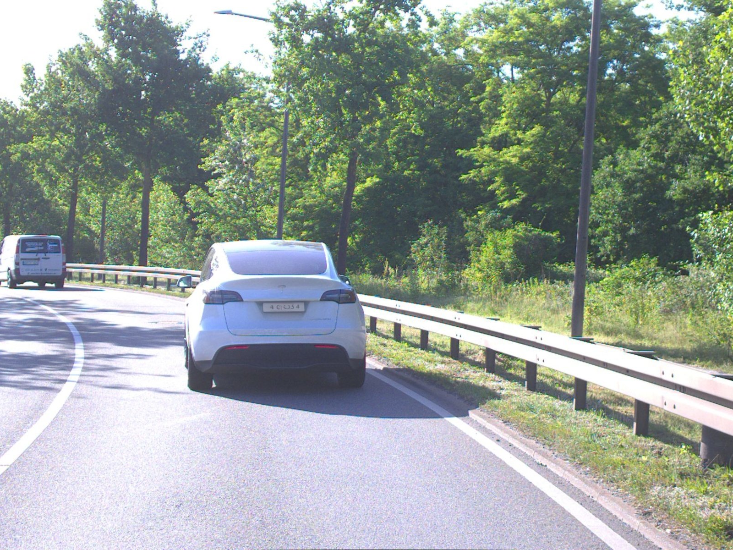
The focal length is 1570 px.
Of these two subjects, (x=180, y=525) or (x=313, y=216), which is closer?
(x=180, y=525)

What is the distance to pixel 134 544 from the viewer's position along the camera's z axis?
8.01m

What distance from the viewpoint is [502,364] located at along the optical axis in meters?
17.9

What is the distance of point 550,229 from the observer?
49743 millimetres

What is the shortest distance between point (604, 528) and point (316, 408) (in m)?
6.60

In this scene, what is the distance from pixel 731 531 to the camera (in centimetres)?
771

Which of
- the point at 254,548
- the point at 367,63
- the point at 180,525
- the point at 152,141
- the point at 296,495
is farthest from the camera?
the point at 152,141

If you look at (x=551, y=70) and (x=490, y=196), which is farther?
(x=490, y=196)

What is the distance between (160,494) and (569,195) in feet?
152

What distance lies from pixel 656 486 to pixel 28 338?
59.2 ft

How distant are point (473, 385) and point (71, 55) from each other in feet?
169

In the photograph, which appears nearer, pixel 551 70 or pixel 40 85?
pixel 551 70

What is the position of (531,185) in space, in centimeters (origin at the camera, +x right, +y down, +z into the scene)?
(586, -317, 5590)

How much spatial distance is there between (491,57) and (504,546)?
53424 mm

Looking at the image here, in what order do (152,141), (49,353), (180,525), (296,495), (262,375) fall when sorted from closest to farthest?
1. (180,525)
2. (296,495)
3. (262,375)
4. (49,353)
5. (152,141)

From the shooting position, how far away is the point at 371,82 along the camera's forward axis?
31108 mm

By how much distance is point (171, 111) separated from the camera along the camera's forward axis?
2091 inches

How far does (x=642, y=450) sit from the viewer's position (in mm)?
10869

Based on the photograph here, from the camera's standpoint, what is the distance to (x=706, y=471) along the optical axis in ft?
32.2

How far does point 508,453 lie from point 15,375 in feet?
29.5

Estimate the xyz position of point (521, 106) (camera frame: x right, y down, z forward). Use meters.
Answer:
(5.59, -6.06, 56.60)

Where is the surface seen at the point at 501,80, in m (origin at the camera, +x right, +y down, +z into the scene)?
(5.05, -7.21, 58.65)

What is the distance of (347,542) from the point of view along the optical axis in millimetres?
8073
